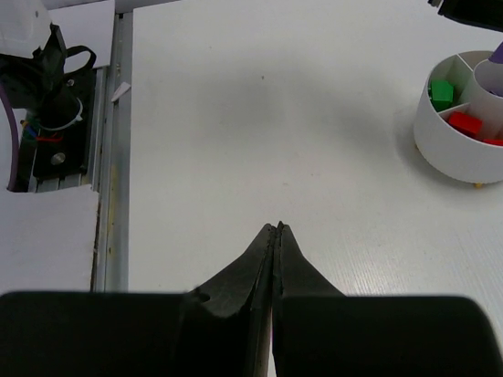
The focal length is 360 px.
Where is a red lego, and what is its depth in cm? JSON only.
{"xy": [467, 124], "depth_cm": 38.3}
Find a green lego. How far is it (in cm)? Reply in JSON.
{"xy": [441, 89], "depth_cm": 41.0}
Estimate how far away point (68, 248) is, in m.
0.431
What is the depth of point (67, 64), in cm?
59.7
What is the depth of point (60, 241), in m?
0.437
